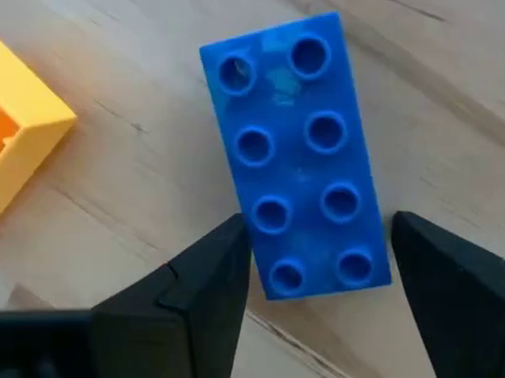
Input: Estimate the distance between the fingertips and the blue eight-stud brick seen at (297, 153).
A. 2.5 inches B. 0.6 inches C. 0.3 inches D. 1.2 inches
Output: D.
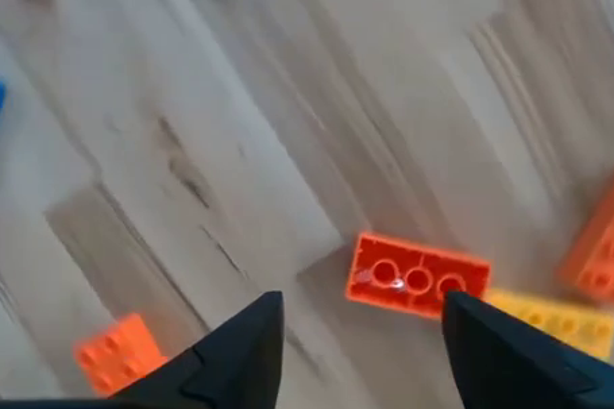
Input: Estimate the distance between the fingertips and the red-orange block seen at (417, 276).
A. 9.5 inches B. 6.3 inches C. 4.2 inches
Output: C.
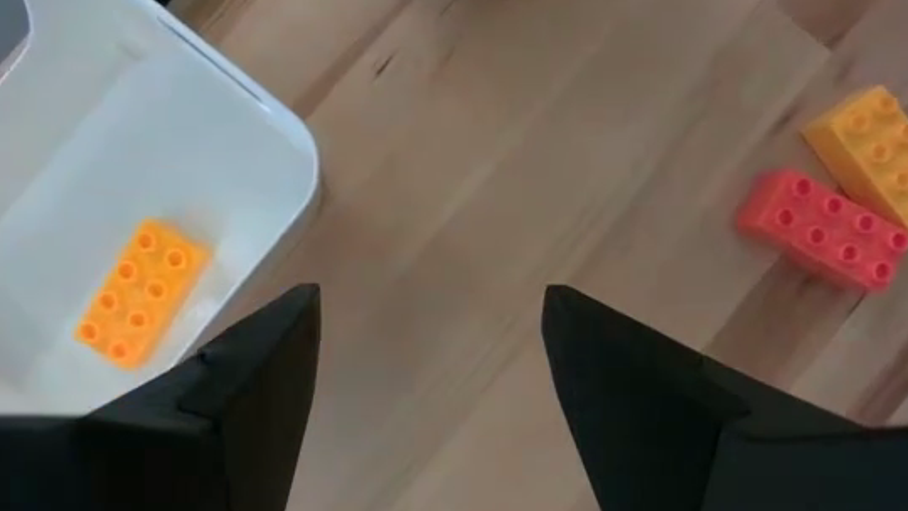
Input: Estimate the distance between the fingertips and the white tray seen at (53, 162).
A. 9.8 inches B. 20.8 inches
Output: A.
